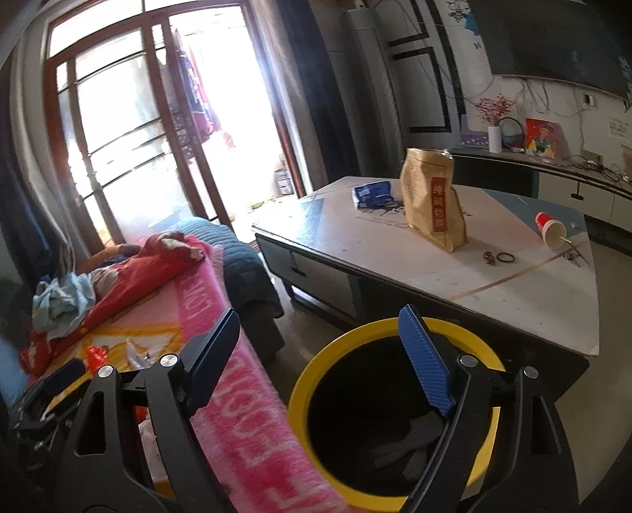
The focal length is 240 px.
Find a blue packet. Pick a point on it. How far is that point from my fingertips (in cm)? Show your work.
Where the fingertips would meet: at (318, 319), depth ~ 12.9 cm
Blue packet: at (371, 193), depth ~ 94.3 cm
Forward = object depth - fingertip depth = 94.3 - 12.9 = 81.4 cm
Right of the fingertips ~ 21.9 cm
Down from the fingertips ~ -27.2 cm
Straight-line distance = sqrt(forward**2 + right**2 + down**2) = sqrt(81.4**2 + 21.9**2 + (-27.2)**2) = 88.6 cm
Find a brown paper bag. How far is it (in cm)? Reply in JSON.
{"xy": [433, 201], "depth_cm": 53.6}
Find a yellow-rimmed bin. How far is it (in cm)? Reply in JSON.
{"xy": [299, 394], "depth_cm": 27.2}
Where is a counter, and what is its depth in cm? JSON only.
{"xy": [513, 287], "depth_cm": 39.6}
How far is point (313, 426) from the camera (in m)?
0.259
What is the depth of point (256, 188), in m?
2.910
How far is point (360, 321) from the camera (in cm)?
78.2
